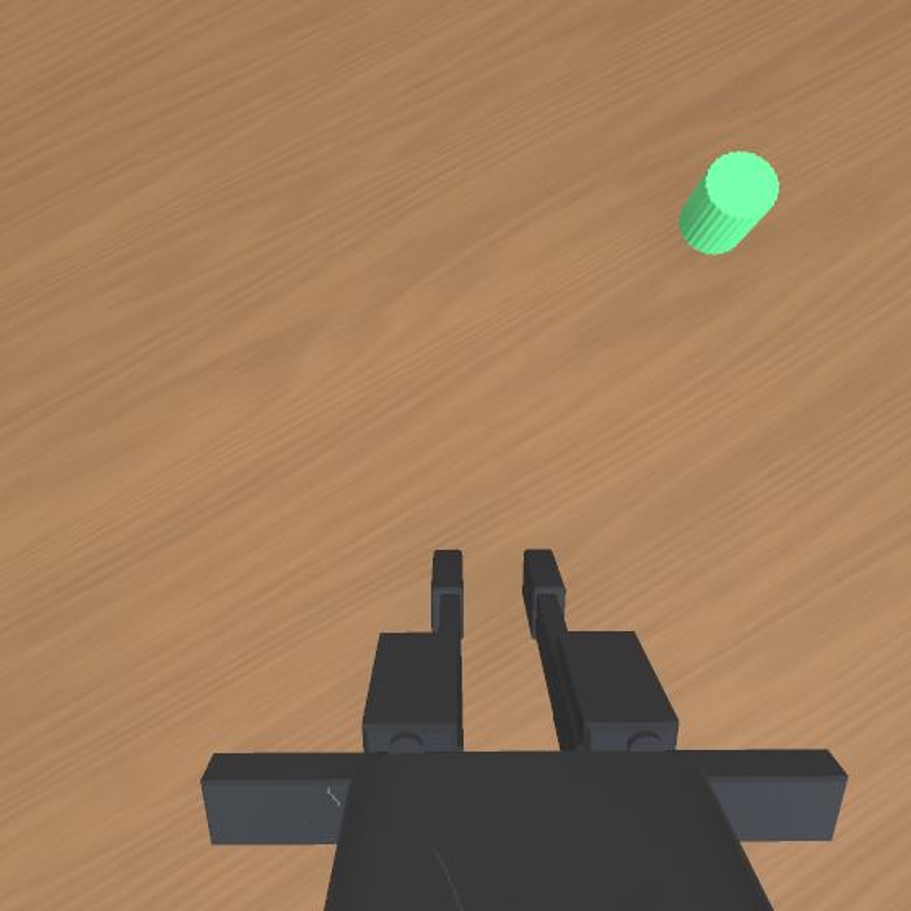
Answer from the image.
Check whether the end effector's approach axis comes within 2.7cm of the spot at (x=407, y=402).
no
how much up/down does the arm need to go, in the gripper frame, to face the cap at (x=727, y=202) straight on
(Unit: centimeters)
up by 9.4
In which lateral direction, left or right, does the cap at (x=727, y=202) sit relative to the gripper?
right
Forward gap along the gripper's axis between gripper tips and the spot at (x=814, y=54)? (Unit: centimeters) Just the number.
8.3
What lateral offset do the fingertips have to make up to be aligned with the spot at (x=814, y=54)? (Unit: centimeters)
right by 10.7
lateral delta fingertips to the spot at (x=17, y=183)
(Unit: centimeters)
left by 14.7
